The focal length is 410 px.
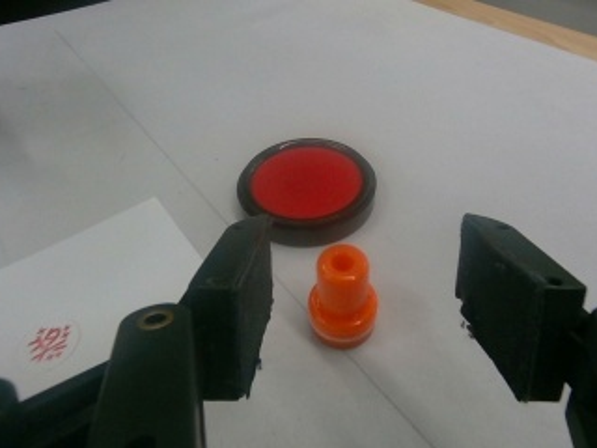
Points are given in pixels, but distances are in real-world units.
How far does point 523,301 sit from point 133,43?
390mm

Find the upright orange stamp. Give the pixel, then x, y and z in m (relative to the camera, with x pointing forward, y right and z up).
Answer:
[342,297], at (0.138, 0.015, -0.025)

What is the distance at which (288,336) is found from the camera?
0.16 m

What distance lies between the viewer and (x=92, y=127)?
10.93 inches

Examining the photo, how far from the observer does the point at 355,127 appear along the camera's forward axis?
0.26 metres

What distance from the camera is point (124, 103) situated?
29.6cm

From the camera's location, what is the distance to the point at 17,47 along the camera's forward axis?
1.229 ft

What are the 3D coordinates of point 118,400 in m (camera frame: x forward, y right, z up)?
(0.053, -0.023, -0.022)

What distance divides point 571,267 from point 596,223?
0.114 ft

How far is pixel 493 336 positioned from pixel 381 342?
7.5cm

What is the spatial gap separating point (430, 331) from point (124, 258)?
0.14 meters

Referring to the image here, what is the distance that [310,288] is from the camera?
0.573 ft

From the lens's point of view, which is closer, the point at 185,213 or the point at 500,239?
the point at 500,239

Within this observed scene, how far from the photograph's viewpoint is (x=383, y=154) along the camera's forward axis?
23.4cm

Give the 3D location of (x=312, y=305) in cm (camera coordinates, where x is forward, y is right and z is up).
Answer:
(15.2, 0.6, -3.0)

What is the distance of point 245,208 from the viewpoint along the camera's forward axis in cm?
19.4

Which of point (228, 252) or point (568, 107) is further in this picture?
point (568, 107)

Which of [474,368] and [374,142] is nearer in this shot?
[474,368]
